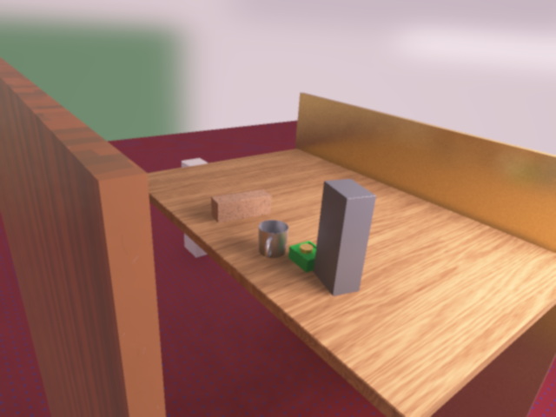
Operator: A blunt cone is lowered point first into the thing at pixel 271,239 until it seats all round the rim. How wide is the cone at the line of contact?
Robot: approx. 0.07 m
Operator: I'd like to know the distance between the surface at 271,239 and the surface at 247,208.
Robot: approx. 0.23 m
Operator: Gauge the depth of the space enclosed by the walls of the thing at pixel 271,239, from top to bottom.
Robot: approx. 0.06 m
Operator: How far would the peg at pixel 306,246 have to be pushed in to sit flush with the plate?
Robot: approx. 0.01 m
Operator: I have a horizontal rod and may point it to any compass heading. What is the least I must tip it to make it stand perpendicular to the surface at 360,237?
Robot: approx. 0°
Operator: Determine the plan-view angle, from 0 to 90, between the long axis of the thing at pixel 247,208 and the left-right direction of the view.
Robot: approx. 29°
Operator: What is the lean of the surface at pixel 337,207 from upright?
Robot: approx. 0°
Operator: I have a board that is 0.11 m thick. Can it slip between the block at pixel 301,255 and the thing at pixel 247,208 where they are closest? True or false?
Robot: true
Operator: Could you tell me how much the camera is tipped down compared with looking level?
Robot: approx. 25°
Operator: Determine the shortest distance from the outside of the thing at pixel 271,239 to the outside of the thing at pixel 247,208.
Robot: approx. 0.15 m
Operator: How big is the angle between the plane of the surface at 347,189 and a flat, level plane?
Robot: approx. 0°
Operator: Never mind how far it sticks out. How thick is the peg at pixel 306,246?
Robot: approx. 0.03 m
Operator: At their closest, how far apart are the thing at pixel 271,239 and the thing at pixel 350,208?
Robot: approx. 0.09 m
